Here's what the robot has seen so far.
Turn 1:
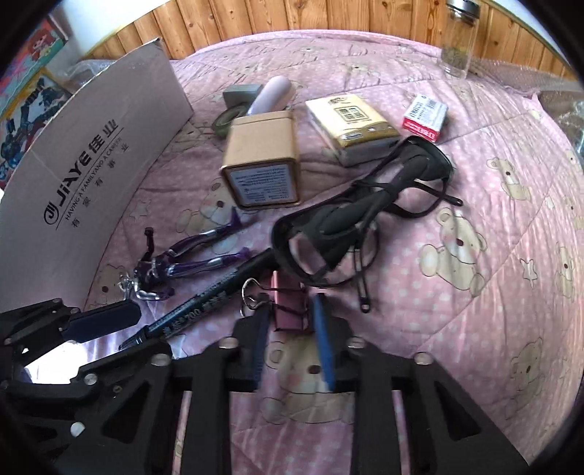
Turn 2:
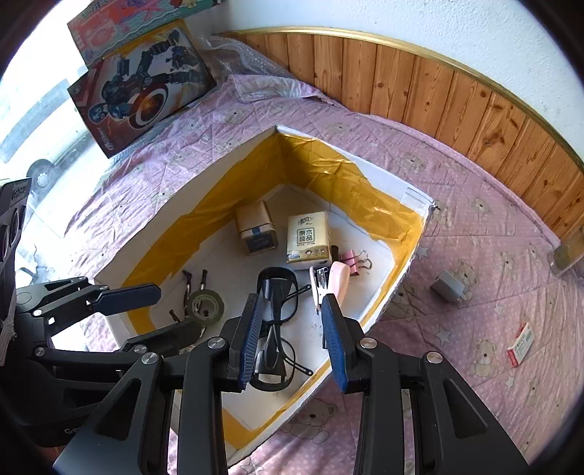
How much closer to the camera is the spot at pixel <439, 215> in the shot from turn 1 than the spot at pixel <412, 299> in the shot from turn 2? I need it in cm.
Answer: 12.6
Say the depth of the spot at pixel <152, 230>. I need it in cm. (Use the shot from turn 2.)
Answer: 21.9
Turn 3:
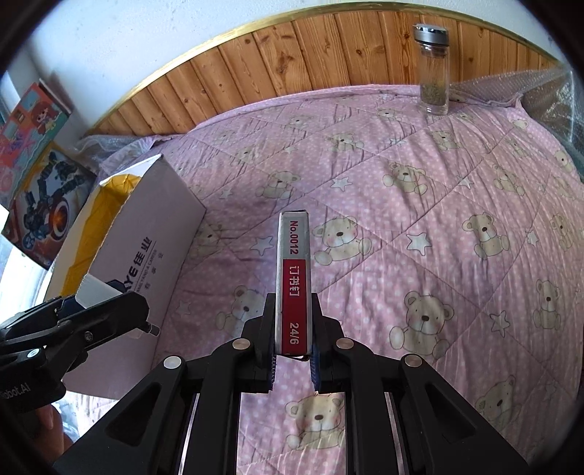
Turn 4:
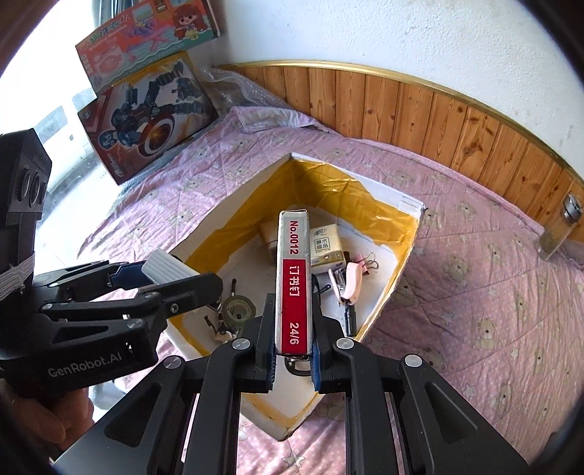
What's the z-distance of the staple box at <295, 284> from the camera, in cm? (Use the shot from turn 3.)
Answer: 9.3
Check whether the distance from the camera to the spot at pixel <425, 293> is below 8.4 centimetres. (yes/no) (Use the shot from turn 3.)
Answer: no
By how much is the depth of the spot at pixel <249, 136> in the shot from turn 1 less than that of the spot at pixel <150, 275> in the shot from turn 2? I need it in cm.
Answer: 11.9
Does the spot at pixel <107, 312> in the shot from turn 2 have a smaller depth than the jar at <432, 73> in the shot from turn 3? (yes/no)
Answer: yes
